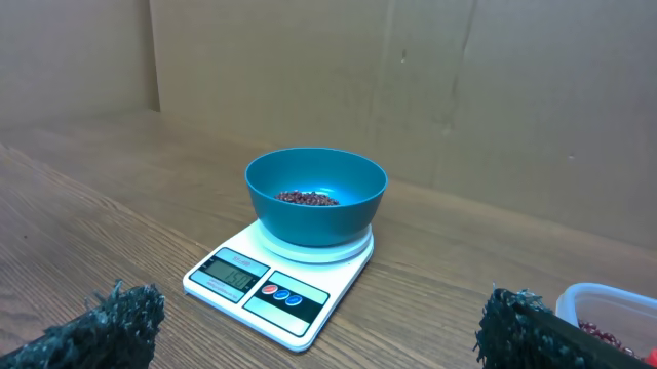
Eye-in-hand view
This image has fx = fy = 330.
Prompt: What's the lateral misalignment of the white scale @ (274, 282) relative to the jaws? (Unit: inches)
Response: Left 2.1 inches

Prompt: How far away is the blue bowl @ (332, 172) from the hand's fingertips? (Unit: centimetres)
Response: 38.2 centimetres

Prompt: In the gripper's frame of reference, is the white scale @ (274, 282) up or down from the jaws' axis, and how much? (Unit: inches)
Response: Down 6.4 inches

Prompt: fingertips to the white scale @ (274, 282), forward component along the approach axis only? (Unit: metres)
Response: 0.196 metres

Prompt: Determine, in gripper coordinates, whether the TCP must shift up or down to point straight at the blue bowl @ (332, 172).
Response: Down

